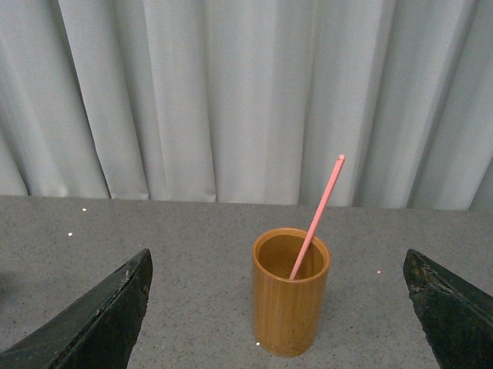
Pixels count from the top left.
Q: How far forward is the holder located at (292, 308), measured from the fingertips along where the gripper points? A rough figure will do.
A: 132 millimeters
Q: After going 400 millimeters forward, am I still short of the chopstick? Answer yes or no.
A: no
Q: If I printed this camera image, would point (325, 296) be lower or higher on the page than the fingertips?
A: lower
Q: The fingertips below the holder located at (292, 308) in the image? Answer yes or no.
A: no
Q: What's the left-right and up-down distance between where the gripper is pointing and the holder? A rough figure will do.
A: 38 millimeters right, then 192 millimeters down
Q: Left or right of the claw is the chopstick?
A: right
